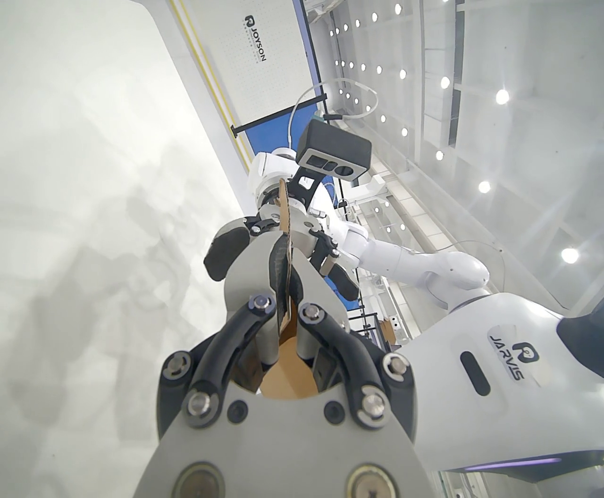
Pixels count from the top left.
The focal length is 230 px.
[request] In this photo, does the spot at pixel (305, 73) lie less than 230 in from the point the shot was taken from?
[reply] yes
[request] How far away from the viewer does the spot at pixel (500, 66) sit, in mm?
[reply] 2901 mm
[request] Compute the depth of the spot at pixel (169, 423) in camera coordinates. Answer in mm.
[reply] 59 mm
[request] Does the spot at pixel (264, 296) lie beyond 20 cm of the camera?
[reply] no
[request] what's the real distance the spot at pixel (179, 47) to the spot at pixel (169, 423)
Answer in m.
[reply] 2.817 m
